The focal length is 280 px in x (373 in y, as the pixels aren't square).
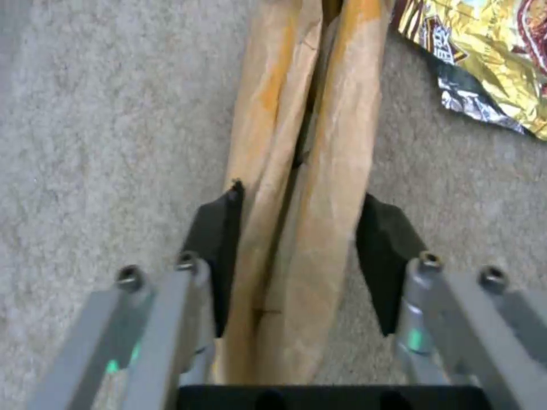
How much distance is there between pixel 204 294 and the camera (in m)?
0.084

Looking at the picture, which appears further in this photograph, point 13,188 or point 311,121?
point 13,188

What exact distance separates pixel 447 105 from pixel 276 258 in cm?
11.8

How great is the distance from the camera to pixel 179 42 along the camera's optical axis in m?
0.187

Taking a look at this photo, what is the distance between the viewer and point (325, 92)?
0.115 m

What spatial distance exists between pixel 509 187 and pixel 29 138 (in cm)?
30.8

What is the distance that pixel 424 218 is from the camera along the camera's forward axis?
158 mm

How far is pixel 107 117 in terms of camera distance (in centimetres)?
18.9

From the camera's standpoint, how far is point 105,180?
0.607ft

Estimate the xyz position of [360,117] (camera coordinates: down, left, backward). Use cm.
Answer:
(-2.6, -3.4, -11.0)

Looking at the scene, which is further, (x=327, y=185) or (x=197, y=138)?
(x=197, y=138)

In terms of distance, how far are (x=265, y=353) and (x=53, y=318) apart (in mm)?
155

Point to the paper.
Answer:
(307, 142)

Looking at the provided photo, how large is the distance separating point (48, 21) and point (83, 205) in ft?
0.353

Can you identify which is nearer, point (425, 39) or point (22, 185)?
point (425, 39)

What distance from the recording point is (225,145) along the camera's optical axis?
17.7 cm

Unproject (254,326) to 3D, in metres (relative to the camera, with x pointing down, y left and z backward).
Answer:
(0.041, 0.009, -0.125)

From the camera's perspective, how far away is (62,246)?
7.30 inches
